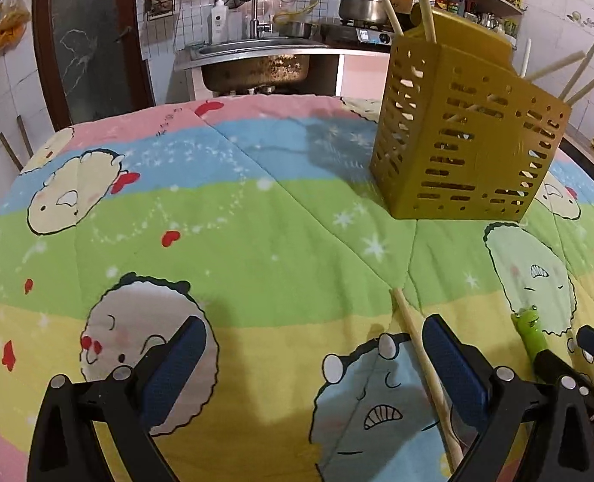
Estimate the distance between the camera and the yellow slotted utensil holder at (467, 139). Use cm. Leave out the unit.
14.0
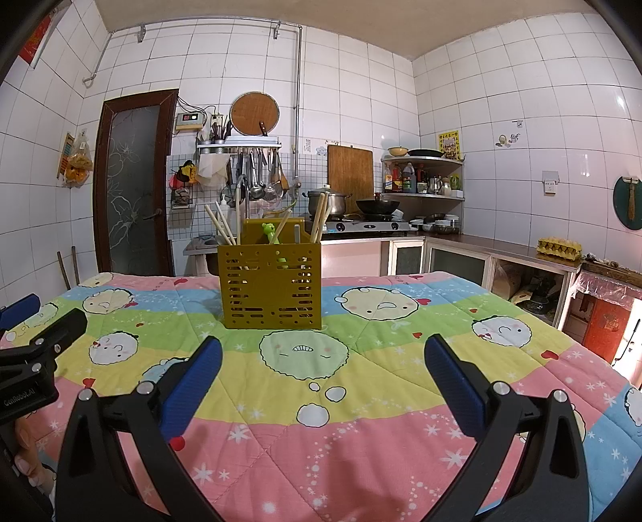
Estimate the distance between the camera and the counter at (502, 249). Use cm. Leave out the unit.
121.1
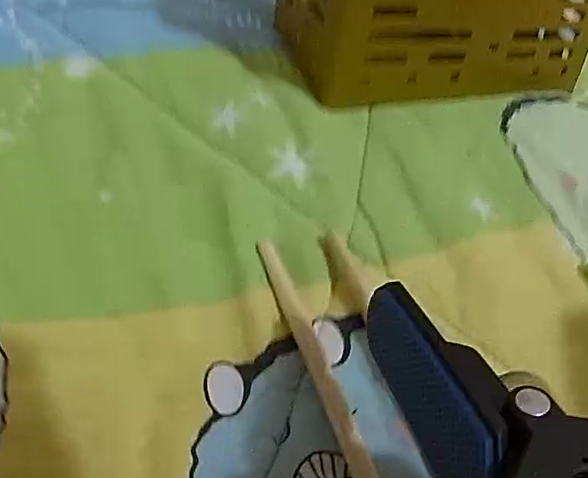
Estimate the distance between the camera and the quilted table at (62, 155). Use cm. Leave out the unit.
17.2
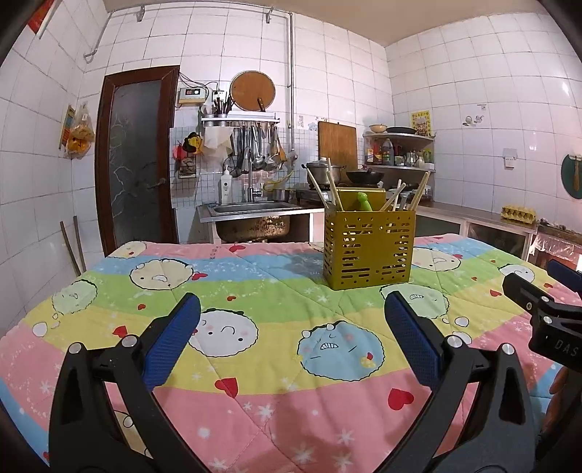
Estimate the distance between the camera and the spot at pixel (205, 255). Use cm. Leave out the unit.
50.0
